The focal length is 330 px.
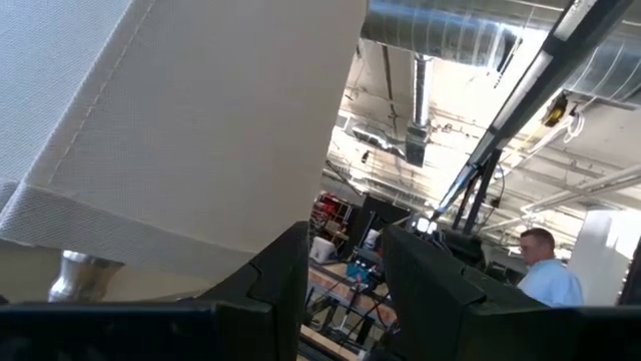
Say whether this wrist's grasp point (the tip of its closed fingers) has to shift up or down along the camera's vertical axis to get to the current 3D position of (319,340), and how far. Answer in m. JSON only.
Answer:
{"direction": "down", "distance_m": 0.428}

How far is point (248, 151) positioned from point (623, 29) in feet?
8.158

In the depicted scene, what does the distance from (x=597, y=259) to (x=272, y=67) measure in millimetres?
5050

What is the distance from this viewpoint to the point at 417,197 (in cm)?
508.3

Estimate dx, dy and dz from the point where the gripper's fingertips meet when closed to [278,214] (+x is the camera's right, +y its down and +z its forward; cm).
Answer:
(-3.4, -0.3, 6.3)

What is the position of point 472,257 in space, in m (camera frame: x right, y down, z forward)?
(0.267, 0.132, 0.577)

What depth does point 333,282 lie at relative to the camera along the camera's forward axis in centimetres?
213.3

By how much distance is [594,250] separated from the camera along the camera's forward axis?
3.928 metres

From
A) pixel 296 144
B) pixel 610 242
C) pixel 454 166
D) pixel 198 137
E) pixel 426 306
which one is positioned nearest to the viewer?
pixel 426 306

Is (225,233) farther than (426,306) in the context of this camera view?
Yes

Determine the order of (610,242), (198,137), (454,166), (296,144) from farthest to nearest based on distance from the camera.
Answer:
(454,166), (610,242), (296,144), (198,137)

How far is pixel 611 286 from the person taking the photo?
3.527 metres

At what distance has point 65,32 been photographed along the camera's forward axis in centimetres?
11.2

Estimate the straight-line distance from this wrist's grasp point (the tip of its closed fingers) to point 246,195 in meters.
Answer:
0.065

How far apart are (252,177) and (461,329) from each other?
4.56 inches

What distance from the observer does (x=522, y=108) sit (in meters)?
2.186

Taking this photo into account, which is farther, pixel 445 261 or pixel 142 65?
pixel 142 65

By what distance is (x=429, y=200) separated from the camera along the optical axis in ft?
16.459

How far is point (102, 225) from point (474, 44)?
8.840ft

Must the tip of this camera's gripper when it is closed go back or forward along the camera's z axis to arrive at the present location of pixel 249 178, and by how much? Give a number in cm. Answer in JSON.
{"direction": "forward", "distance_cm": 4.5}

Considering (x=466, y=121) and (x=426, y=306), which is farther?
(x=466, y=121)

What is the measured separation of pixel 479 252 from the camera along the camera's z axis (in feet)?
1.916

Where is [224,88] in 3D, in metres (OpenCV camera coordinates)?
(-0.043, -0.042, 0.142)

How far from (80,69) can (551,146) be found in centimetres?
455.8

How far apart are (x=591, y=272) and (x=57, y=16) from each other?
5.064 meters

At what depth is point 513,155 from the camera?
3.857 metres

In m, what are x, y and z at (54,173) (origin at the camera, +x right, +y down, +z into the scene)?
(-0.085, -0.003, 0.101)
